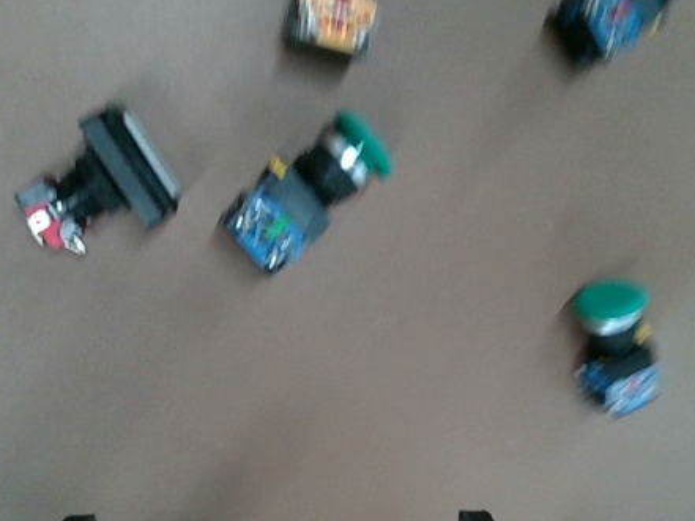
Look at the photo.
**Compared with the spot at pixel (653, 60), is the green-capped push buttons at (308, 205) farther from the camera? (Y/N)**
N

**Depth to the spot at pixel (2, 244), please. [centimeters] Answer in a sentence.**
The z-distance from the camera to the spot at pixel (2, 244) is 26.4 cm.

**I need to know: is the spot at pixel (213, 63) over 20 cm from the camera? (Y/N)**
Y

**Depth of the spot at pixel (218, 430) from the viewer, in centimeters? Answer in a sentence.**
The camera is separated from the spot at pixel (218, 430) by 31.6 cm.

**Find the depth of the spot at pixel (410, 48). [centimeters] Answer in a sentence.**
Measured from the camera, the spot at pixel (410, 48) is 30.7 cm away.

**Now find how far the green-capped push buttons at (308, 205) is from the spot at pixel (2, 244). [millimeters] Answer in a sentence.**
distance from the spot at pixel (2, 244) to the green-capped push buttons at (308, 205) is roughly 137 mm

